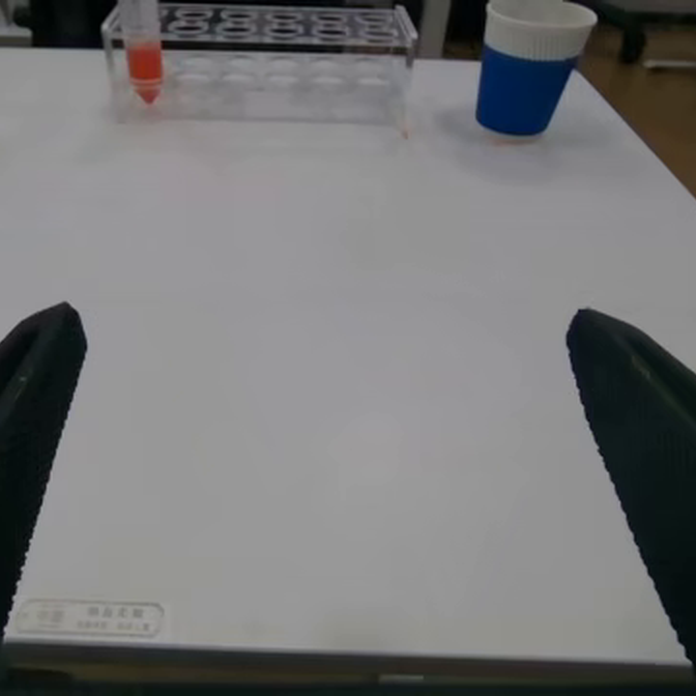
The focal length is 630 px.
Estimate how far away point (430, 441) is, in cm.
28.4
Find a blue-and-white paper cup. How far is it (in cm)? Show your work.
Location: (540, 29)
Opposite edges: (481, 62), (570, 72)
Size in the image = sqrt((570 - 481)^2 + (72 - 62)^2) = 90 px
True size: about 6.4 cm
Distance from the camera = focal length * true size / size in the image = 630 * 6.4 / 90 = 44.8 cm
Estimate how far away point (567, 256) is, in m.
0.391
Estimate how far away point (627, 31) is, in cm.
261.6
